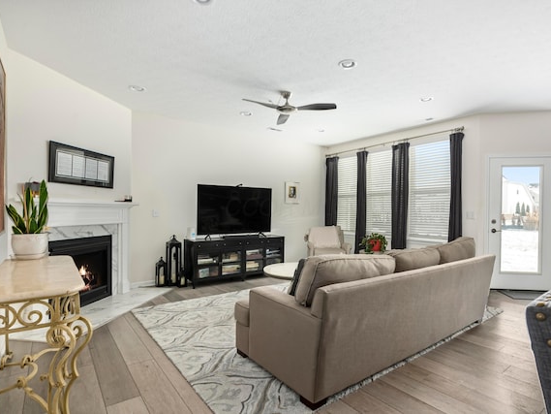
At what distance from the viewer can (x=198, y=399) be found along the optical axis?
6.65 ft

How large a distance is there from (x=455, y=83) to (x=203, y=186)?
12.2 ft

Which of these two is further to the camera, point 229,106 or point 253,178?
point 253,178

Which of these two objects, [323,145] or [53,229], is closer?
[53,229]

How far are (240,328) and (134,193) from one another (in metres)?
3.10

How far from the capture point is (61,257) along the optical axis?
2312mm

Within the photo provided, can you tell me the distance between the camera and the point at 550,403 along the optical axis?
68 centimetres

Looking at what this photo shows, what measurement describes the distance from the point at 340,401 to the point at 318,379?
0.27 m

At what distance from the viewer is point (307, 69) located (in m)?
3.22

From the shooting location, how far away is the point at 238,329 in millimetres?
2578

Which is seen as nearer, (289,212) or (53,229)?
(53,229)

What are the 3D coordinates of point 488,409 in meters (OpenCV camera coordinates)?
(1.28, 1.22, 1.88)

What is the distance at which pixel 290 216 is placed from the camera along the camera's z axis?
258 inches

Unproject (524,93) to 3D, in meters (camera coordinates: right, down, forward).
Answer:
(2.97, -1.35, 3.70)

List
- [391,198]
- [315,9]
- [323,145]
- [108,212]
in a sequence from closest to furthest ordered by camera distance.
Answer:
[315,9], [108,212], [391,198], [323,145]

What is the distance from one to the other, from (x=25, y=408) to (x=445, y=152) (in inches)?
220

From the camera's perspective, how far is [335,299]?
1.83 metres

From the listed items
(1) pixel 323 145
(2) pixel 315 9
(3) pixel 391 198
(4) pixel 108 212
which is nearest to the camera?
(2) pixel 315 9

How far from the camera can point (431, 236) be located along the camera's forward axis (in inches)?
203

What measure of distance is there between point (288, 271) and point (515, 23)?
9.94 feet

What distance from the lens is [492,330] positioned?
3100mm

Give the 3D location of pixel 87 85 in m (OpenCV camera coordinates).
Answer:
(-2.17, -1.40, 3.80)

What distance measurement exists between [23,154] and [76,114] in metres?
0.79
